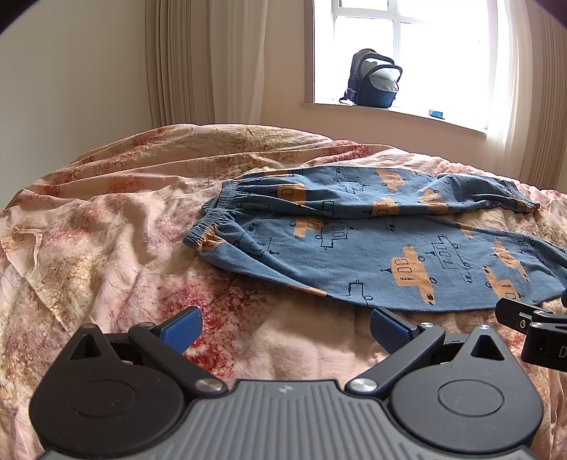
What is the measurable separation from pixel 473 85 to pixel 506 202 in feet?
7.299

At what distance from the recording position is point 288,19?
1332 mm

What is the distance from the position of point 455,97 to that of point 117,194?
2581mm

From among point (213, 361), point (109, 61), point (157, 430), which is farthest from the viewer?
point (109, 61)

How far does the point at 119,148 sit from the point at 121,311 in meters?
0.582

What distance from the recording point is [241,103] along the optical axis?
166.8 cm

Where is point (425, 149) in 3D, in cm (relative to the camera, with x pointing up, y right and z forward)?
(66.1, 94.4, 155.7)

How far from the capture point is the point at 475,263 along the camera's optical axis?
0.931ft

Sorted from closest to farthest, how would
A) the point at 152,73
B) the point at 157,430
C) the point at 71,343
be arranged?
the point at 157,430, the point at 71,343, the point at 152,73

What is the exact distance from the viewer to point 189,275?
0.275m

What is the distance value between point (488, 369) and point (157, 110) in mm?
2510

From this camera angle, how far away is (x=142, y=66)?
1.631m

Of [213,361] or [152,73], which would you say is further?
[152,73]

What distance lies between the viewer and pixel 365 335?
8.80 inches

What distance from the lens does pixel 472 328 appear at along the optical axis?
0.692ft

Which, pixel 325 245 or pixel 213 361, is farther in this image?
pixel 325 245

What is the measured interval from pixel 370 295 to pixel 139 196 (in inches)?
16.79

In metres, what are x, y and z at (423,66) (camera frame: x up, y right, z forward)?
(1.612, 1.220, 1.729)

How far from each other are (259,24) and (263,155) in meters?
1.533

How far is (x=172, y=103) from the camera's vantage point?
1817 millimetres

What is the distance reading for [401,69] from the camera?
4.804ft

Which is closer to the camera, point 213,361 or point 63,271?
point 213,361

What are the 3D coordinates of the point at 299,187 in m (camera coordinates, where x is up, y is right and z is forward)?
(0.089, 0.019, 0.400)
